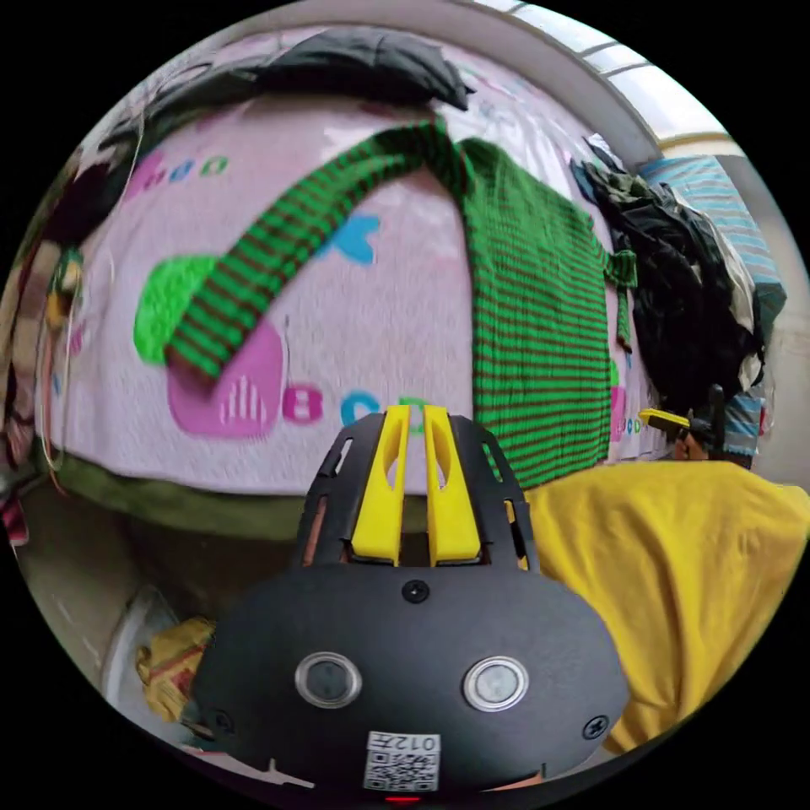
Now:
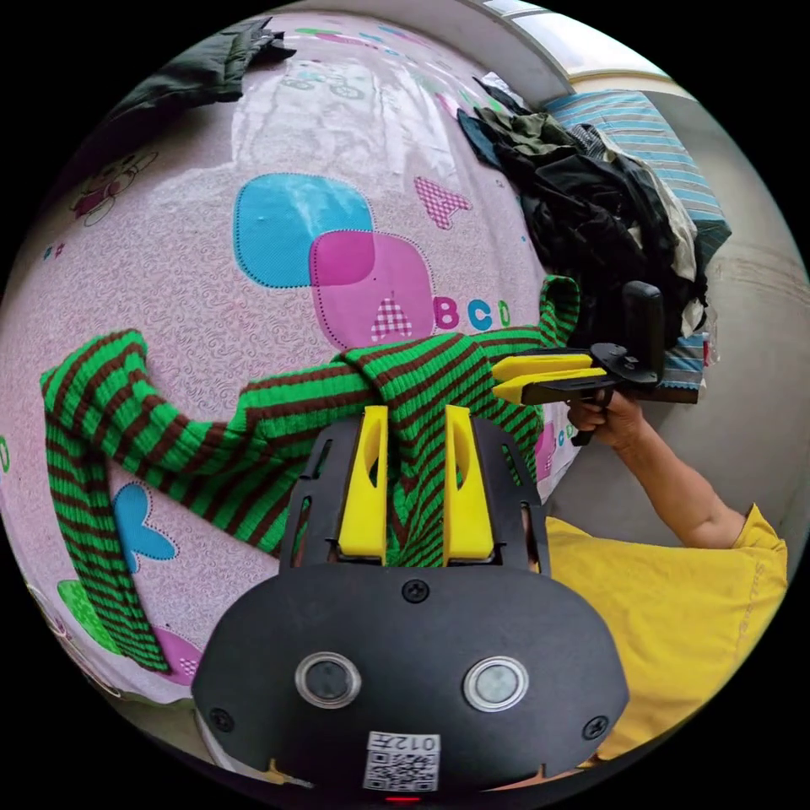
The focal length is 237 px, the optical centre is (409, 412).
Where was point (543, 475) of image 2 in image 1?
[615, 441]
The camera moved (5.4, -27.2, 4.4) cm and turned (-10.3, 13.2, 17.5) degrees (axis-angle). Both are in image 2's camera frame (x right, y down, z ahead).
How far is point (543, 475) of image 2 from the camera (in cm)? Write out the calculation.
Match in image 1: (615, 441)
Lens distortion: too large to triangulate
Depth ≈ 44.2 cm
